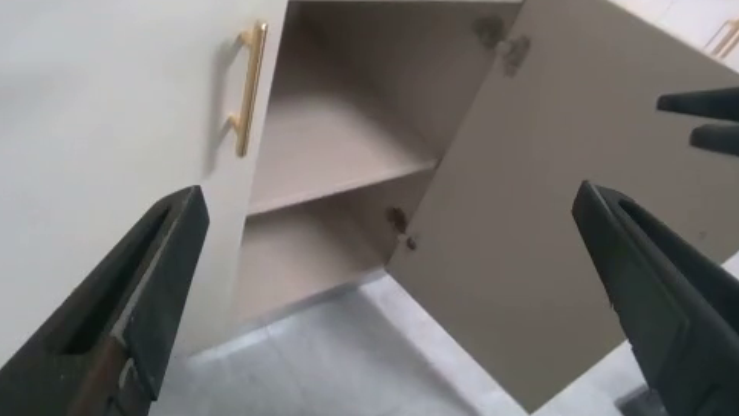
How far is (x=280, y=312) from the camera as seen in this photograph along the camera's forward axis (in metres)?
0.900

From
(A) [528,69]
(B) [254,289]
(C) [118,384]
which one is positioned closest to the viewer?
(C) [118,384]

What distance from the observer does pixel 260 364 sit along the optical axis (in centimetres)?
90.8

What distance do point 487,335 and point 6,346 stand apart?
709 mm

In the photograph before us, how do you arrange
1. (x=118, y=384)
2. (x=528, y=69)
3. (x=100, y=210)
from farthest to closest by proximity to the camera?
1. (x=528, y=69)
2. (x=100, y=210)
3. (x=118, y=384)

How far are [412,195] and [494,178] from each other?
0.596 ft

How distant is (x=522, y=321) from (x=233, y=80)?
61.1cm

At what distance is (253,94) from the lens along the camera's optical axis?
17.94 inches

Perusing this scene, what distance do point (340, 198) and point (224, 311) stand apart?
16.09 inches

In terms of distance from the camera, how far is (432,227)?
2.941ft

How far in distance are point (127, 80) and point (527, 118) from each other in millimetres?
519

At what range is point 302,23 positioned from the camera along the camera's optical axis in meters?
1.008

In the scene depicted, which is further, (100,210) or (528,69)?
(528,69)

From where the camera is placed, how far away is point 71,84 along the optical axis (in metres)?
0.363

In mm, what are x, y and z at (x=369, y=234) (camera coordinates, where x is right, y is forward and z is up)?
(0, 1041, -56)

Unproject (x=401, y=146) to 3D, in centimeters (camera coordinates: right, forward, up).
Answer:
(5.4, 84.9, 10.4)

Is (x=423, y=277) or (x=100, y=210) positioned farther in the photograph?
(x=423, y=277)

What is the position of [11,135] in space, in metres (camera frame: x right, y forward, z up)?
(-0.266, 0.362, 0.054)

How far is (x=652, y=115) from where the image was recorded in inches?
23.41

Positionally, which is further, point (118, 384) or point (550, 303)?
point (550, 303)

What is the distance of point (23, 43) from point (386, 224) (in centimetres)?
73.0

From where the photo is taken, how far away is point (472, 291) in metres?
0.879

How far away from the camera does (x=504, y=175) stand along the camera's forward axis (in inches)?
29.86
